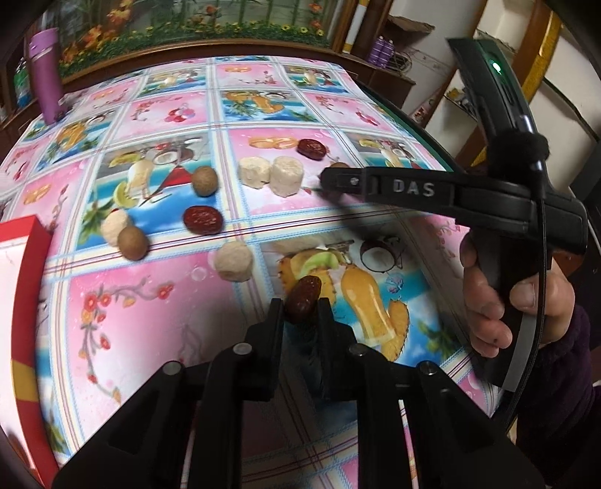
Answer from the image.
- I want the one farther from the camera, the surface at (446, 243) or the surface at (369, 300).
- Of the surface at (446, 243) and the surface at (369, 300), the more distant from the viewpoint is the surface at (446, 243).
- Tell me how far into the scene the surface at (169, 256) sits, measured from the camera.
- In camera coordinates, the surface at (169, 256) has a depth of 13.0 centimetres.
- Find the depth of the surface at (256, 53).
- In camera coordinates, the surface at (256, 53) has a depth of 85.7 centimetres.
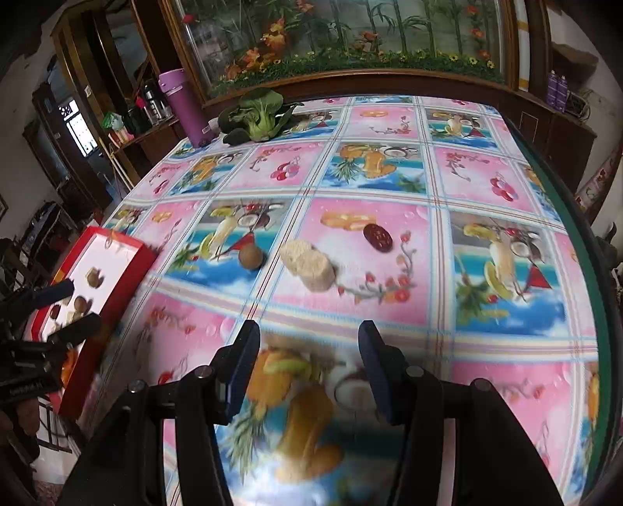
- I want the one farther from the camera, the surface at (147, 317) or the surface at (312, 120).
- Of the surface at (147, 317) and the surface at (312, 120), the more distant from the viewpoint is the surface at (312, 120).
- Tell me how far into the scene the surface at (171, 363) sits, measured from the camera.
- In camera coordinates, the surface at (171, 363) has a depth of 16.8 centimetres.
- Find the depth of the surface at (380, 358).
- In camera coordinates, the surface at (380, 358) has a depth of 8.2 centimetres.
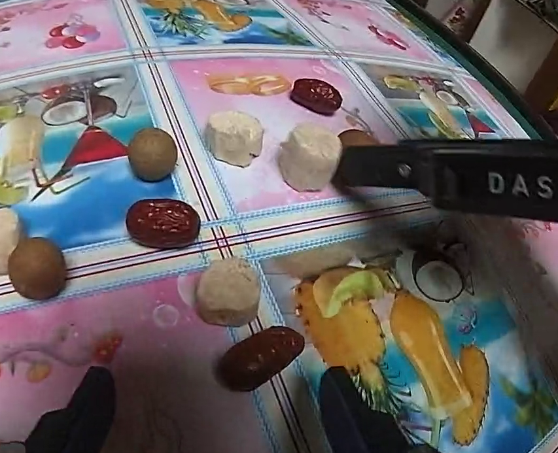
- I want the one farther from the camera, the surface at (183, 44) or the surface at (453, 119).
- Of the surface at (183, 44) and the surface at (453, 119), the more distant from the viewpoint is the surface at (453, 119).
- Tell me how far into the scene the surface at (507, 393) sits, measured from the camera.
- In camera coordinates, the surface at (507, 393) has a depth of 15.1 centimetres.
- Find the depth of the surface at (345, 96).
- In camera coordinates, the surface at (345, 96) has a depth of 25.6 centimetres.
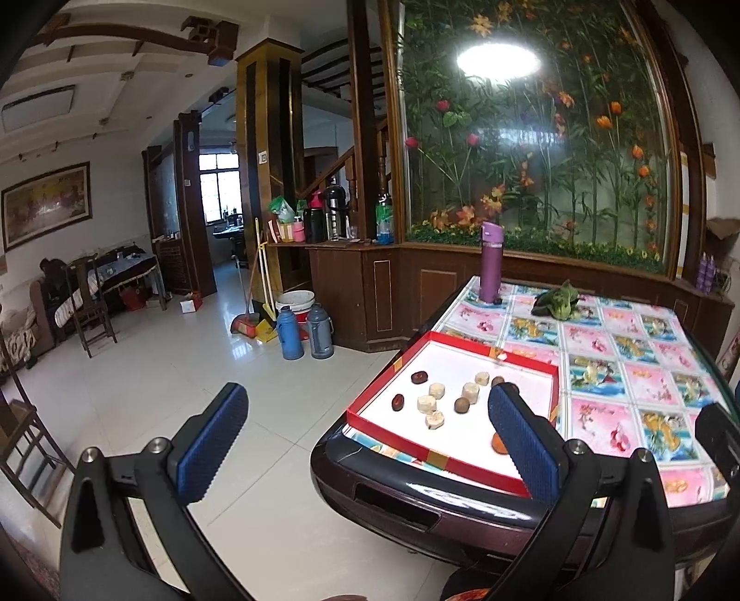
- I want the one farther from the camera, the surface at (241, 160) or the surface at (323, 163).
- Of the surface at (241, 160) and the surface at (323, 163), the more distant from the viewpoint is the surface at (323, 163).
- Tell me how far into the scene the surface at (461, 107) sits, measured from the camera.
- In camera coordinates, the surface at (461, 107) has a depth of 126.0 centimetres.
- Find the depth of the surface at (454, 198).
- In camera coordinates, the surface at (454, 198) has a depth of 149.9 centimetres.
